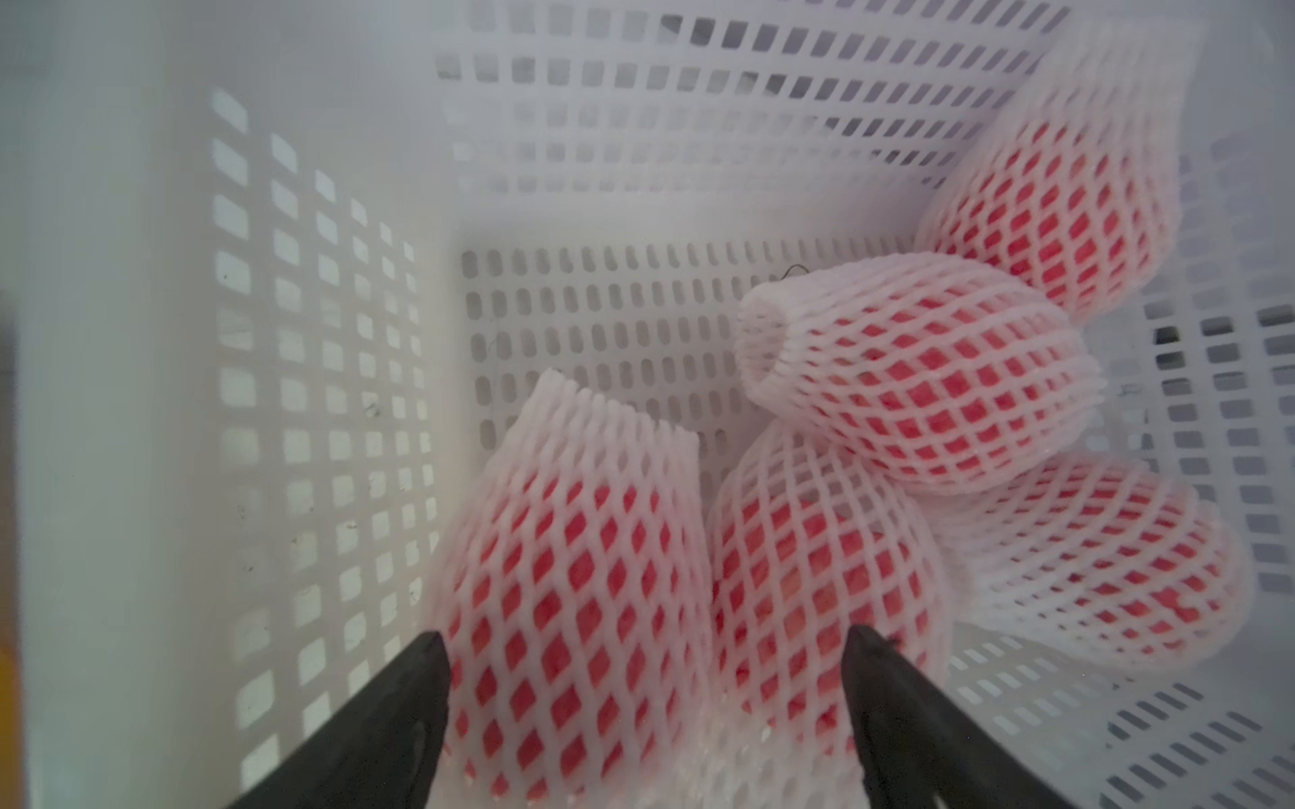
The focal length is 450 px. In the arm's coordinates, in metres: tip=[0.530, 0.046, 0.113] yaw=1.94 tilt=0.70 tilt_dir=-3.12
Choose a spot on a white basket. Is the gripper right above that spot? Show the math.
White basket: pixel (546, 175)
Spot straight below the gripper: (626, 633)
Offset right in the picture ≈ -0.021 m
Offset up in the picture ≈ 0.142 m
Picture right, in the arm's axes = (cos(yaw), sin(yaw)) = (cos(1.94), sin(1.94)) = (-0.361, 0.933)
Picture up, in the arm's axes = (-sin(yaw), cos(yaw)) = (-0.933, -0.361)
Move = offset right × picture right + offset up × picture up = -0.021 × (-0.361, 0.933) + 0.142 × (-0.933, -0.361) = (-0.125, -0.071) m
New position = tip + move = (0.530, 0.046) + (-0.125, -0.071) = (0.405, -0.025) m
Distance to move = √((-0.125)² + (-0.071)²) = 0.144 m
Lined up (within 0.02 m)? 0.144 ≥ 0.02, so no
